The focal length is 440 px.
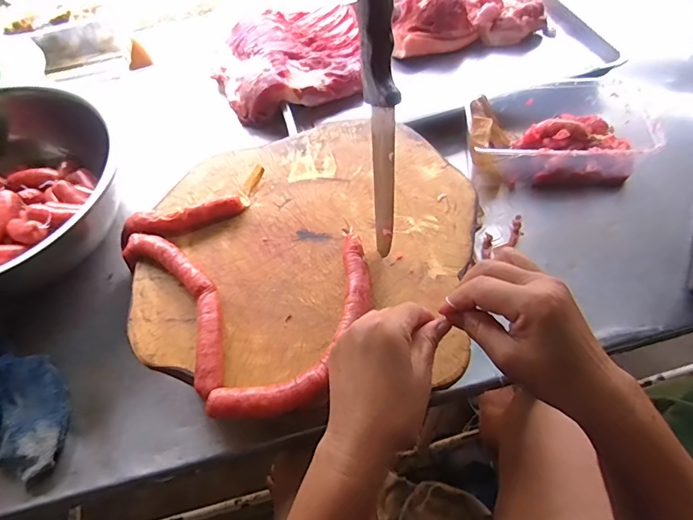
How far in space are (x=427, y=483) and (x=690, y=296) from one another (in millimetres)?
731

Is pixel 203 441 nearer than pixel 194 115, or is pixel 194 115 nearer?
pixel 203 441

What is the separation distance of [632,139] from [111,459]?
83.4 centimetres

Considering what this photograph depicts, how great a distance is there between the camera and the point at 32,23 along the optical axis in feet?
2.92

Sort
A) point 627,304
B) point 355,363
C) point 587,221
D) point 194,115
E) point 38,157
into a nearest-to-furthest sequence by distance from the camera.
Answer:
point 355,363, point 627,304, point 587,221, point 38,157, point 194,115

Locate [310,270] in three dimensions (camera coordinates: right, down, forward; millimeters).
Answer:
(-41, 12, 498)

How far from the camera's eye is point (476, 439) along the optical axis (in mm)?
958

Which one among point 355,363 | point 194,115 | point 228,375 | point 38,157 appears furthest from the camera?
point 194,115

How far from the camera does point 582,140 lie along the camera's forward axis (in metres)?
0.64

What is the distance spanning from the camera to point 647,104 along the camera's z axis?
0.84 meters

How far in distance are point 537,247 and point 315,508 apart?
0.48 meters

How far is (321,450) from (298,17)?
82.3cm

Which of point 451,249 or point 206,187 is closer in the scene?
point 451,249

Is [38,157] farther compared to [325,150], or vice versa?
[38,157]

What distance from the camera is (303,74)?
0.75 metres

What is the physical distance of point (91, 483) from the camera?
473 millimetres

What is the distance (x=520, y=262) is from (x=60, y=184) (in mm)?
614

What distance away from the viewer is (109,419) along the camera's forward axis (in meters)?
0.51

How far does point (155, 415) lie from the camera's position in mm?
515

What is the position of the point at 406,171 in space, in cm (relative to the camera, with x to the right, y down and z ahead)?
(7.9, -11.6, 57.0)

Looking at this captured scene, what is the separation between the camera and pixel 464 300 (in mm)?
322

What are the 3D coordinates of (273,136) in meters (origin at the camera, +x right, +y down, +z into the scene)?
(-0.133, -0.223, 0.791)

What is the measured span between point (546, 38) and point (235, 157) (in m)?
0.66
